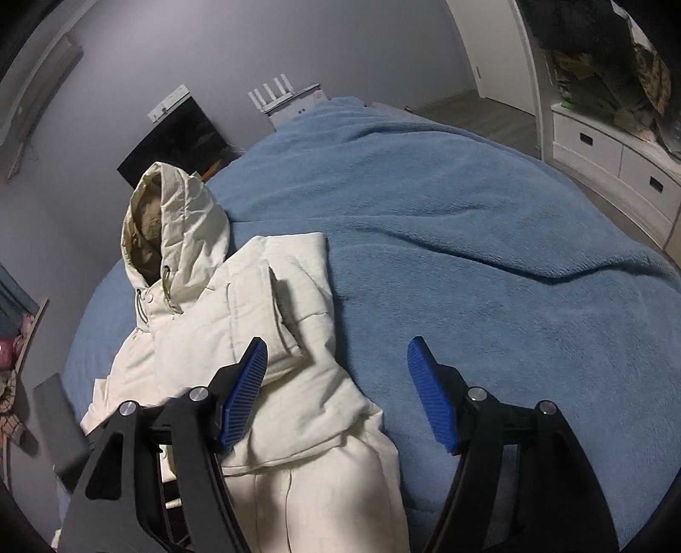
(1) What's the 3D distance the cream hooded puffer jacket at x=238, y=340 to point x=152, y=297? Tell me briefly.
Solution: Estimated: 291 mm.
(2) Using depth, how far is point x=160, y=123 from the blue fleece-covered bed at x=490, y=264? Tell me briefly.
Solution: About 1859 mm.
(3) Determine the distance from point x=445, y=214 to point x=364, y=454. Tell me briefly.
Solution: ~241 mm
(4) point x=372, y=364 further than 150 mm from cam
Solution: yes
